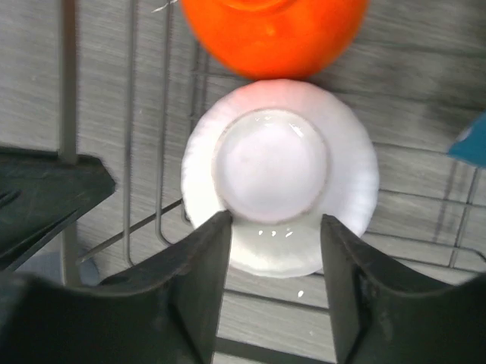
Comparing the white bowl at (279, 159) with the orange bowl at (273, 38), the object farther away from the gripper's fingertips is the orange bowl.
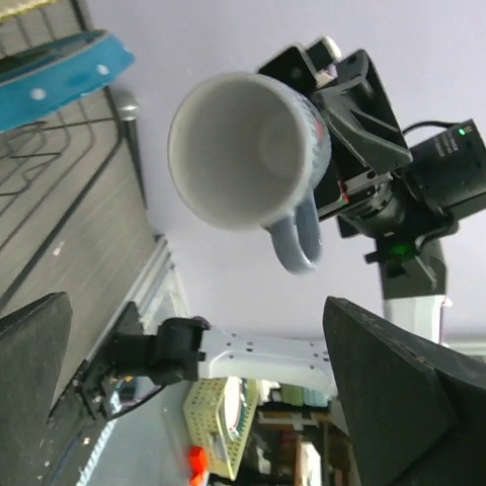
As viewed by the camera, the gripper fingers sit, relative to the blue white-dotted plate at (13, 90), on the right.
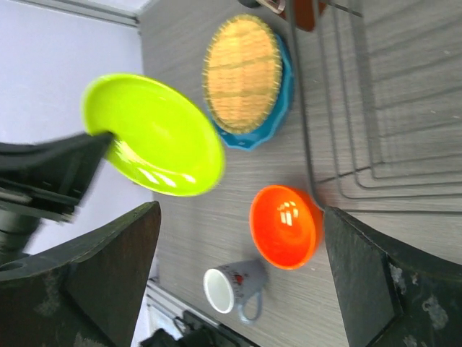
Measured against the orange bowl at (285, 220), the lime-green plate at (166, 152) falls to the left in the image.
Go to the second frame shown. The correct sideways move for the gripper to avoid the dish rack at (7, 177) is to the right.
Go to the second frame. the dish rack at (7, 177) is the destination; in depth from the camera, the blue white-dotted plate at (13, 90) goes farther
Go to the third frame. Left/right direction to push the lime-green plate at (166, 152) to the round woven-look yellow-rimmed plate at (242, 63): right.
